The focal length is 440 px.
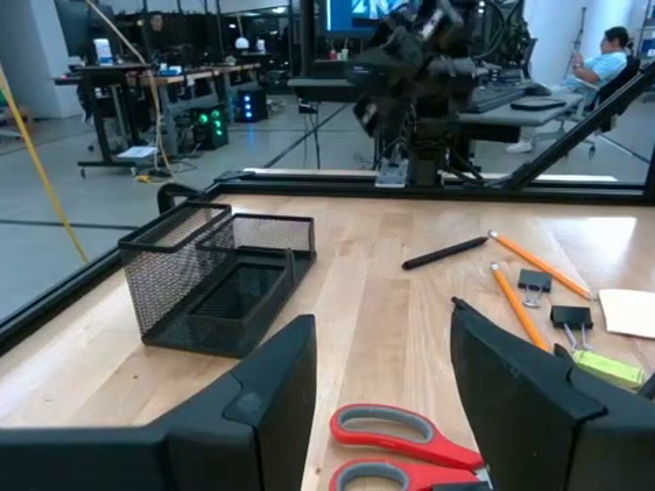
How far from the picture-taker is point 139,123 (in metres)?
3.81

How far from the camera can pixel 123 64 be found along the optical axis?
11.267ft

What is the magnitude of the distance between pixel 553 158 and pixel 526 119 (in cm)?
34.9

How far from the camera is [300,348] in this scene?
0.279 ft

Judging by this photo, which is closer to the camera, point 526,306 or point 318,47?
point 526,306

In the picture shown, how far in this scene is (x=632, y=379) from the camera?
31.9 centimetres

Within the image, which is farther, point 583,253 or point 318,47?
point 318,47

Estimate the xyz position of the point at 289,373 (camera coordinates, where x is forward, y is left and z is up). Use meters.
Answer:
(0.075, 0.006, -0.022)

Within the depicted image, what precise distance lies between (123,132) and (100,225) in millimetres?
1256

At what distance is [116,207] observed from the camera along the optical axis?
10.246ft

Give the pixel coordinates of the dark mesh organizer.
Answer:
(220, 278)

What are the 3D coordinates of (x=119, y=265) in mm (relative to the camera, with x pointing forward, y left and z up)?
(522, 244, -23)

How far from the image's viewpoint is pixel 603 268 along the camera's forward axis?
48.1cm

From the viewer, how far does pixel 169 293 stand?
1.277 feet

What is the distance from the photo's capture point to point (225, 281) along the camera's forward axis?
425 millimetres

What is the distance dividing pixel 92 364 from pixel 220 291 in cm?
12.0

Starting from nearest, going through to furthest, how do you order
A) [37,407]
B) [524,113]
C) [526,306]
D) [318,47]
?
1. [37,407]
2. [526,306]
3. [524,113]
4. [318,47]

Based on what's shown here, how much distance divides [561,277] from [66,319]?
50.1 cm
